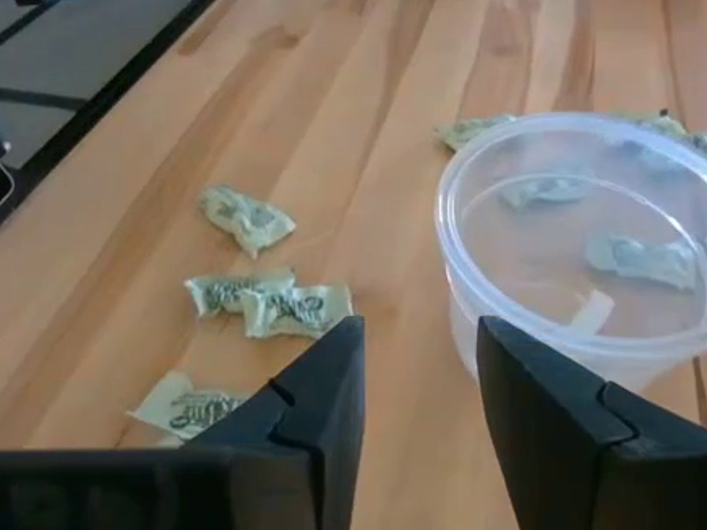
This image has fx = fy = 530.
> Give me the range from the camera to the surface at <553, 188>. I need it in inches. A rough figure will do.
approximately 9 in
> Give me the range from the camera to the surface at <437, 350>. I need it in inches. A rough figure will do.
approximately 9 in
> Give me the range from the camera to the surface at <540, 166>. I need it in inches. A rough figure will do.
approximately 8 in
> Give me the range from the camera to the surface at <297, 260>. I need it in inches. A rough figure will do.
approximately 11 in
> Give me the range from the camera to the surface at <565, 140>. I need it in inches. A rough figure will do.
approximately 8 in
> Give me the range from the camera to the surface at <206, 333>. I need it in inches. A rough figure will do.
approximately 10 in
